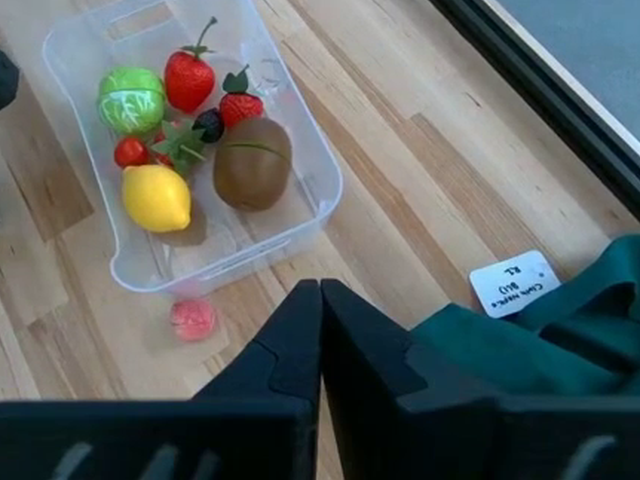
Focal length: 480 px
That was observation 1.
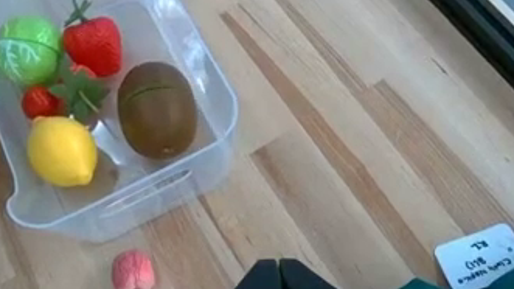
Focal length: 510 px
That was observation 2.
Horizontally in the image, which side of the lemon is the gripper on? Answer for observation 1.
right
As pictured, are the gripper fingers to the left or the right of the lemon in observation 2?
right
